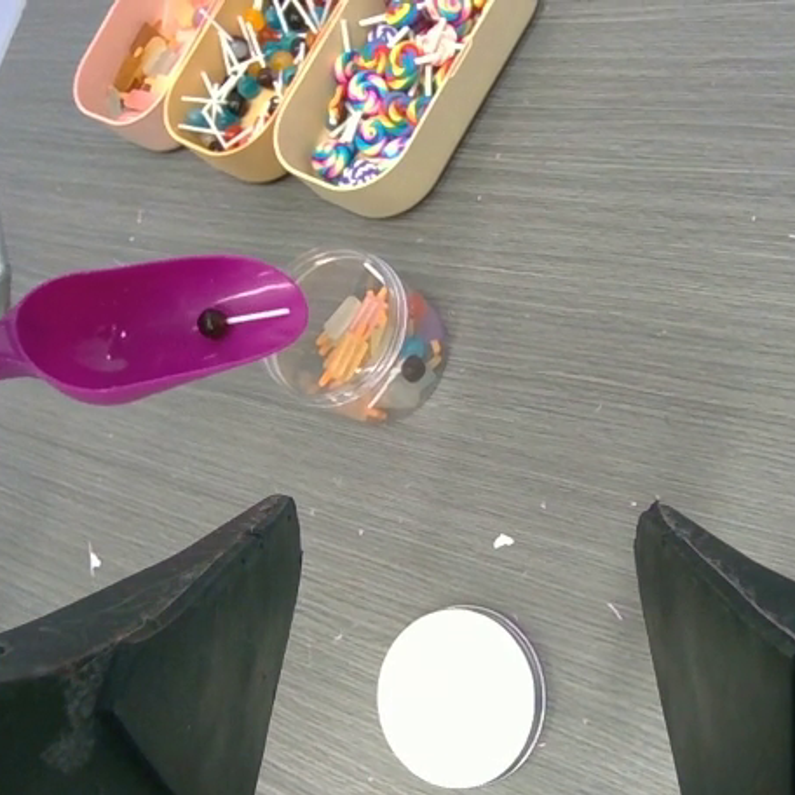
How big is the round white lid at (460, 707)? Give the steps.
True size ~ 8.1 cm
Opposite edges: (460, 609), (460, 788)
Size in pixels = 788 - 609 = 179 px
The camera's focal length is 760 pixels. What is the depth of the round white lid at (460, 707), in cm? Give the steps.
Depth = focal length * true size / size in pixels = 760 * 8.1 / 179 = 34.4 cm
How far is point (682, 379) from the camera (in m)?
0.36
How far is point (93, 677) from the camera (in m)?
0.07
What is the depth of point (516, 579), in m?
0.37
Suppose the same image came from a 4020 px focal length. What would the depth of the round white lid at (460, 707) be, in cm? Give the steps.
Depth = focal length * true size / size in pixels = 4020 * 8.1 / 179 = 181.9 cm
